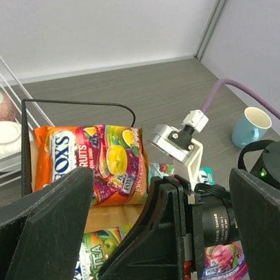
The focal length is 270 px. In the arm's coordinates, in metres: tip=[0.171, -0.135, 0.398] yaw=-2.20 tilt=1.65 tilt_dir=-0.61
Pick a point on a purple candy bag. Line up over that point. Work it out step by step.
Purple candy bag: pixel (222, 270)
Where the gripper would land: (118, 268)
Gap right in the picture ≈ 0.210 m
Gap up in the picture ≈ 0.079 m
Picture right, in the arm's axes = (cos(yaw), sin(yaw)) = (cos(-2.20), sin(-2.20)) = (-0.589, -0.808)
Picture up, in the arm's axes = (-sin(yaw), cos(yaw)) = (0.808, -0.589)
Move = gap right × picture right + gap up × picture up = 0.210 × (-0.589, -0.808) + 0.079 × (0.808, -0.589) = (-0.060, -0.216) m
Target = tip + move = (0.171, -0.135) + (-0.060, -0.216) = (0.111, -0.351) m
Distance to move = √((-0.060)² + (-0.216)²) = 0.224 m
Lined up already (within 0.02 m)? 0.224 ≥ 0.02, so no
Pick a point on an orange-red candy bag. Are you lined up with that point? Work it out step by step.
Orange-red candy bag: pixel (94, 162)
Where the gripper would land: (118, 268)
Gap right in the picture ≈ -0.045 m
Gap up in the picture ≈ 0.139 m
Picture right, in the arm's axes = (cos(yaw), sin(yaw)) = (cos(-2.20), sin(-2.20)) = (-0.589, -0.808)
Picture up, in the arm's axes = (-sin(yaw), cos(yaw)) = (0.808, -0.589)
Move = gap right × picture right + gap up × picture up = -0.045 × (-0.589, -0.808) + 0.139 × (0.808, -0.589) = (0.139, -0.046) m
Target = tip + move = (0.171, -0.135) + (0.139, -0.046) = (0.310, -0.181) m
Distance to move = √(0.139² + (-0.046)²) = 0.146 m
Lined up (within 0.02 m)? 0.146 ≥ 0.02, so no
